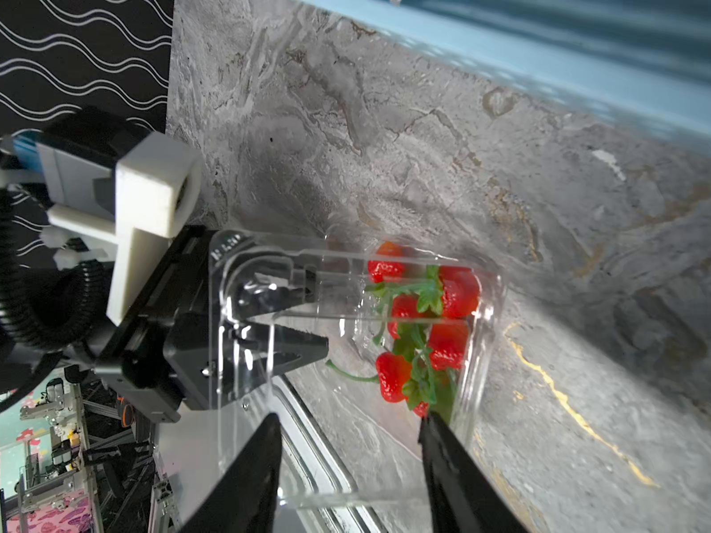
> Find the depth of the spot at (675, 164).
approximately 0.101 meters
> So how far is the spot at (174, 69) from the spot at (587, 225)?
approximately 0.512 meters
> Checking: how far is the spot at (693, 193) from my camera right now?
approximately 0.099 meters
> How far are the spot at (652, 190) and the spot at (633, 452) from each other?
approximately 0.092 meters
> Now find how far the spot at (675, 164) is from the spot at (693, 193).
approximately 0.011 meters
> which one closer to camera, the spot at (587, 225) or the spot at (447, 445)?
the spot at (447, 445)
> Depth-wise, which is further back, the spot at (633, 452) or the spot at (174, 69)?
the spot at (174, 69)
